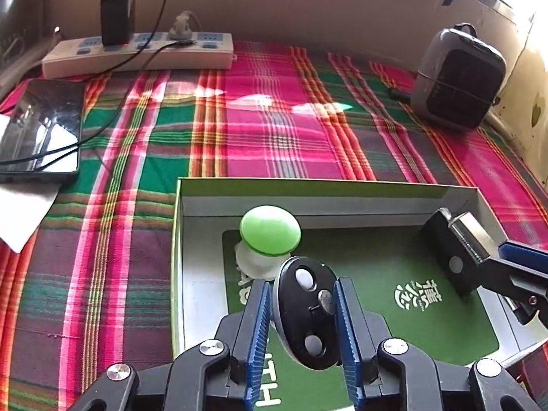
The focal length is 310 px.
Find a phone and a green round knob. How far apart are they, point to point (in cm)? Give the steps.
Phone: at (47, 114), depth ~ 20.2 cm
Green round knob: at (270, 230), depth ~ 16.7 cm
Difference in the image plane ~ 23.3 cm
Depth difference = 20.2 - 16.7 = 3.5 cm
Straight-line distance = sqrt(difference in the image plane**2 + depth difference**2) = sqrt(23.3**2 + 3.5**2) = 23.6 cm
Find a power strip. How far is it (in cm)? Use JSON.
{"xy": [78, 55], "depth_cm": 27.1}
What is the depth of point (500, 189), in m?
0.33
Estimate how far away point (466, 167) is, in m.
0.34
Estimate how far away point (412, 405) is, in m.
0.05
